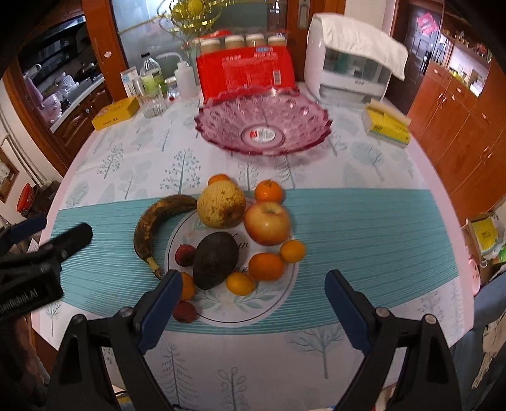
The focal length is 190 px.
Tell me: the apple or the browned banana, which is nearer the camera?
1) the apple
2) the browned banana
1) the apple
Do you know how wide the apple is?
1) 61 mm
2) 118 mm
1) 61 mm
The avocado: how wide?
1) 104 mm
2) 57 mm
2) 57 mm
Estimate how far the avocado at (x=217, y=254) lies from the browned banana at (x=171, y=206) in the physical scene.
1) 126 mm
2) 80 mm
1) 126 mm
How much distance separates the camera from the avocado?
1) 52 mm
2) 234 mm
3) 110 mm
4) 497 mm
2) 234 mm
